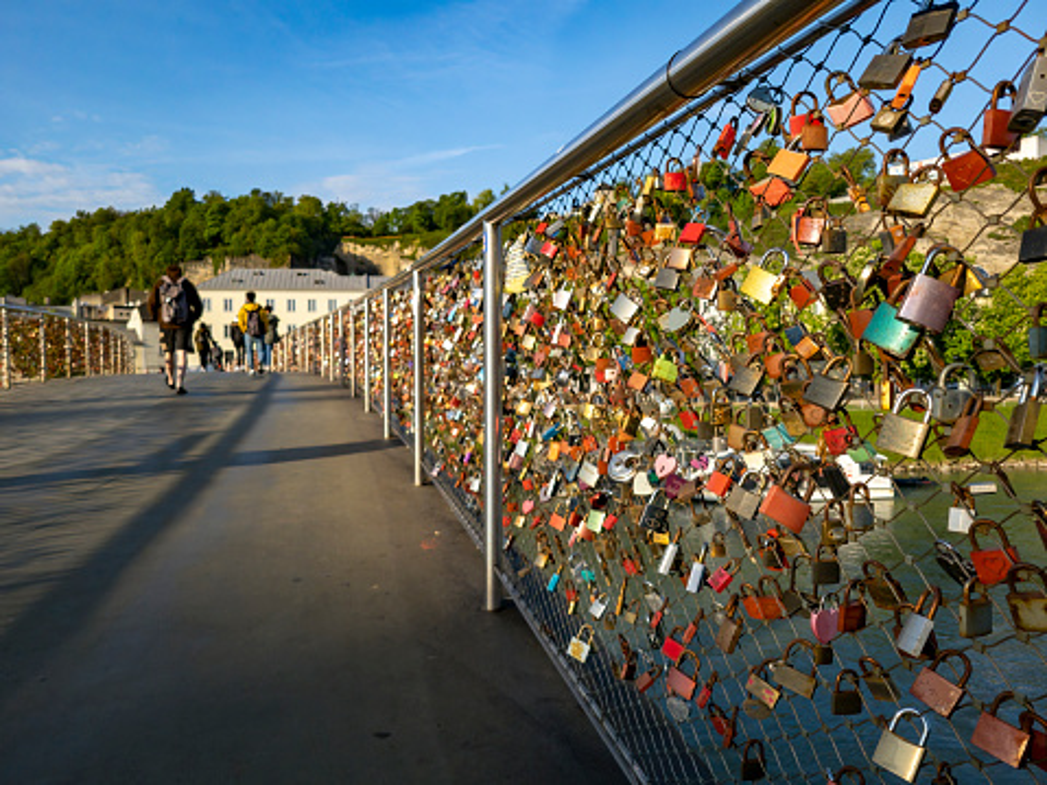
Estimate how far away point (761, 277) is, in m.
1.386
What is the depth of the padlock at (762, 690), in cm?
154.3
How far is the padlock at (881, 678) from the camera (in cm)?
127.6
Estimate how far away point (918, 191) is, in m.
1.079
